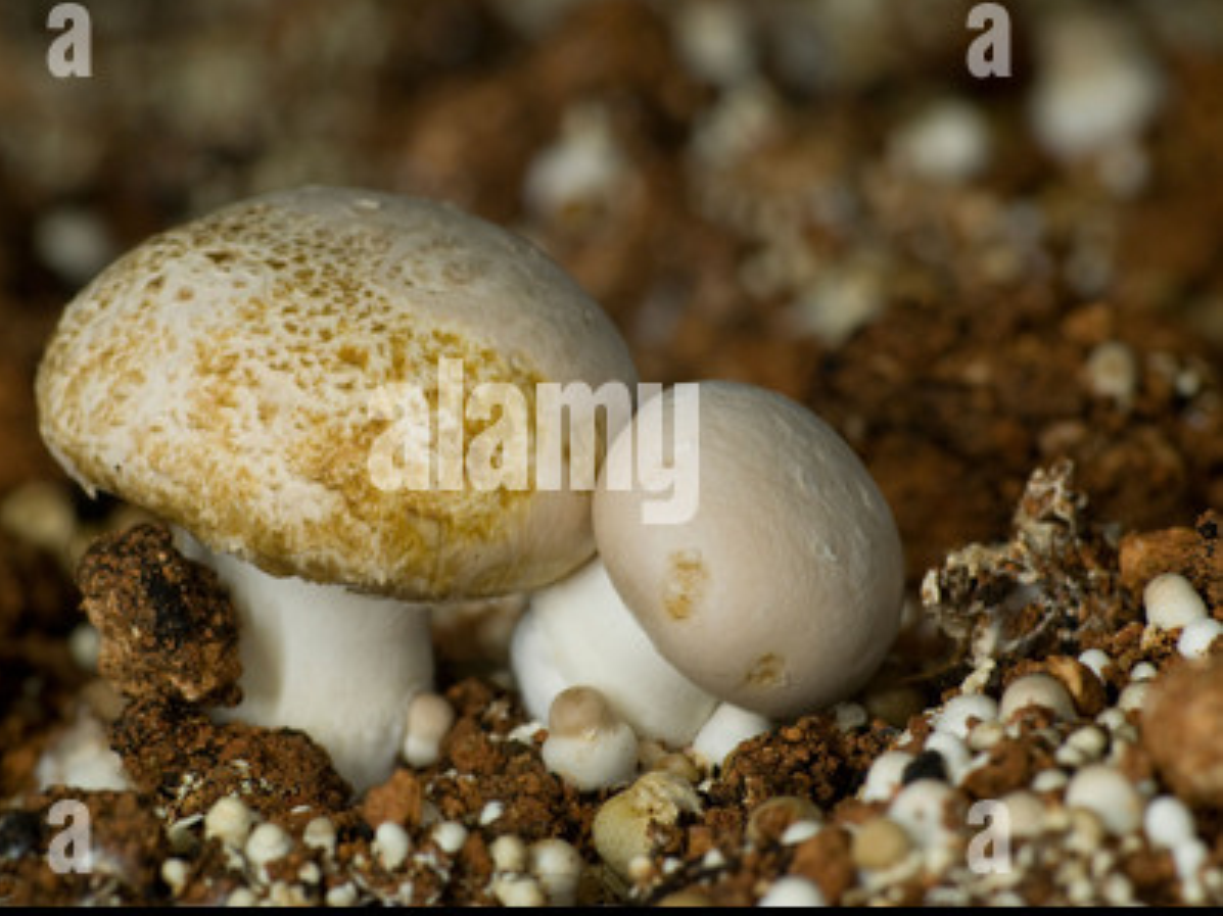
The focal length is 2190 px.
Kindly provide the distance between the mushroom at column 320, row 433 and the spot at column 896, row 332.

The distance is about 8 cm.

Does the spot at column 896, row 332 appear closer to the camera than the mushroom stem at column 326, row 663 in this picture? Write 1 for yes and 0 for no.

0

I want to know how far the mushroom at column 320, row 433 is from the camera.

I'd say 17 cm.

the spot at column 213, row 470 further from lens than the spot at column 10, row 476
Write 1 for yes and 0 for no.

0

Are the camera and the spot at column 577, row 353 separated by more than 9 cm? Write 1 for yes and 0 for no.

1

